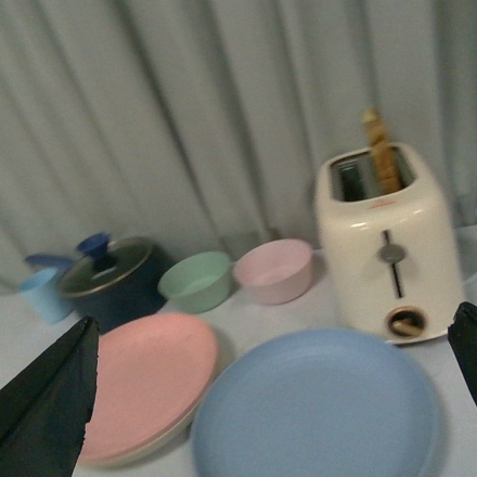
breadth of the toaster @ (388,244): 12.5 cm.
